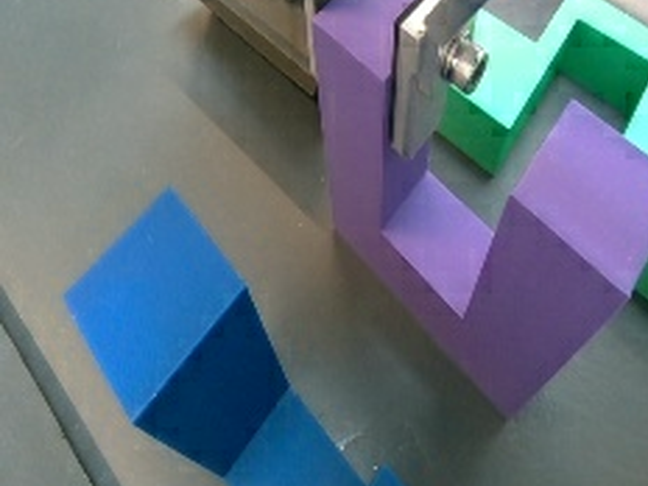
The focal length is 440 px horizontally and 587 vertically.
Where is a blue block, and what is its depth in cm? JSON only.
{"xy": [177, 333], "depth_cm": 9.3}
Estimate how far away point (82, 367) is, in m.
0.19
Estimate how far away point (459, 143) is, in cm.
22.8
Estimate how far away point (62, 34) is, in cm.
28.2
